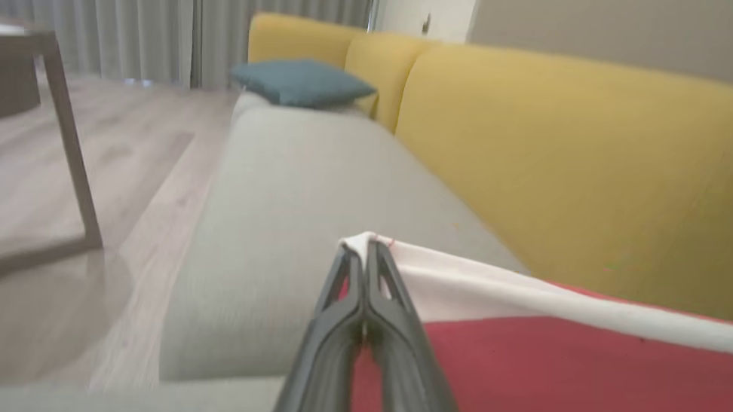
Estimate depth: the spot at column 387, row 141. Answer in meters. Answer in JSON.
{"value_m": 1.196}

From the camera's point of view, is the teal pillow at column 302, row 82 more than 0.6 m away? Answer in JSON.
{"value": true}

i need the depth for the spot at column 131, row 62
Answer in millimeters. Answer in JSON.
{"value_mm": 3053}

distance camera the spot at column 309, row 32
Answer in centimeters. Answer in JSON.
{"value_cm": 245.3}

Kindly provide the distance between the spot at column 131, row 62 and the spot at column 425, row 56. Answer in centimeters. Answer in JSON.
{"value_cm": 285.7}

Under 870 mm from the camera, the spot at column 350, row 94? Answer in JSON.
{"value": false}

